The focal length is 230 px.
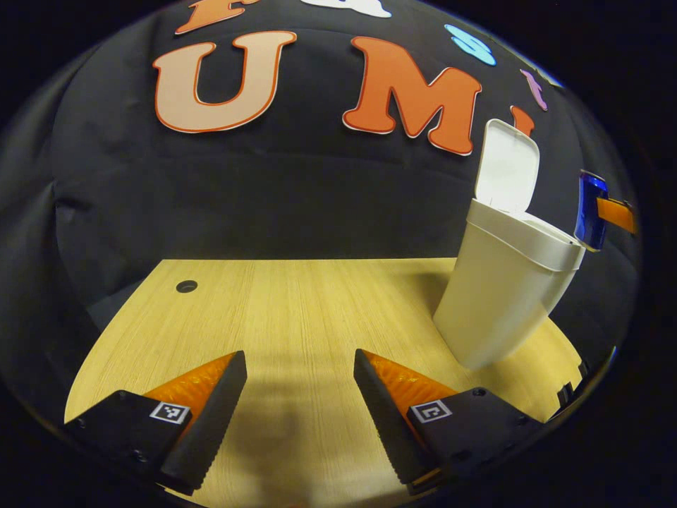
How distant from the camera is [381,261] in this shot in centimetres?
63.3

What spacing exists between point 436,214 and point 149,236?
0.757m

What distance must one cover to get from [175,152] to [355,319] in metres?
0.544

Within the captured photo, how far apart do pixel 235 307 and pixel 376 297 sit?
0.297 metres

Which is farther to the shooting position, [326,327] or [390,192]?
[390,192]

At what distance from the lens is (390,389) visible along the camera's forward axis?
9.6cm

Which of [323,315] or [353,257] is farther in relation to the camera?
[353,257]

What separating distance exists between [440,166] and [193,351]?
0.690 m

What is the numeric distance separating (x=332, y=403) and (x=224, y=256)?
0.454m

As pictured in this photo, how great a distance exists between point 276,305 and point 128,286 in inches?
17.30

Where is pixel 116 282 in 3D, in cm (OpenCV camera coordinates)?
(-57.2, 8.3, 37.1)

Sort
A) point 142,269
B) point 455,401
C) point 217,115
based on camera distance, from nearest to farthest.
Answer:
point 455,401 < point 217,115 < point 142,269

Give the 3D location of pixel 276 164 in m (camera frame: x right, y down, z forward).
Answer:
(-0.120, -0.211, 0.420)

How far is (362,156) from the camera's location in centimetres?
44.9

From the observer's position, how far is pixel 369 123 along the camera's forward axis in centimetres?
40.5

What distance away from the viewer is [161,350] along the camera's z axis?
252mm

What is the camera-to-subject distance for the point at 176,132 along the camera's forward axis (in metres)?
0.316

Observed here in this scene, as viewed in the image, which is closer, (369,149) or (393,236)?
(369,149)

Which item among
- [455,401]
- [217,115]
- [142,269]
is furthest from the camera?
[142,269]

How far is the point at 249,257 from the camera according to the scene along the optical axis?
0.532 meters

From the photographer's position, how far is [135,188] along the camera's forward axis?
34.3 cm

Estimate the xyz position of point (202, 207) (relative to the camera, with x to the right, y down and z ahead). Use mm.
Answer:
(-300, -121, 427)

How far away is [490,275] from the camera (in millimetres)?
283
